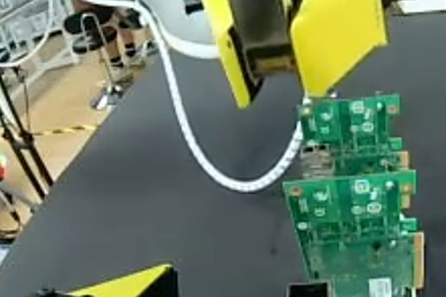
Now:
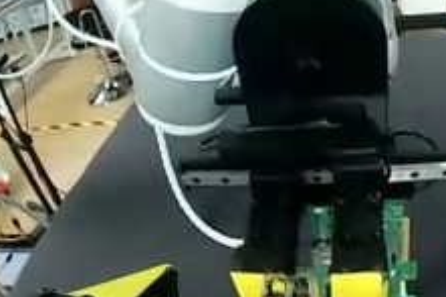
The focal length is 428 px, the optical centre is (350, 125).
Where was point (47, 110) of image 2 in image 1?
[50, 115]
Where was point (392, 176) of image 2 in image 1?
moved
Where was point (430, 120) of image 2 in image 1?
[430, 86]
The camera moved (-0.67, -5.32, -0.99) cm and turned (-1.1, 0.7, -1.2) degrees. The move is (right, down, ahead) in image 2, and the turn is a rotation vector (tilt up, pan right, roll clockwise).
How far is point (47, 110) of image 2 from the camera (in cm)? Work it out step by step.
In image 1: (50, 115)
Lens distortion: too large to triangulate
Depth ≈ 239.8 cm
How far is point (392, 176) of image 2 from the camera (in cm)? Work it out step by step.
In image 1: it moved, so can't triangulate
Depth ≈ 18.0 cm
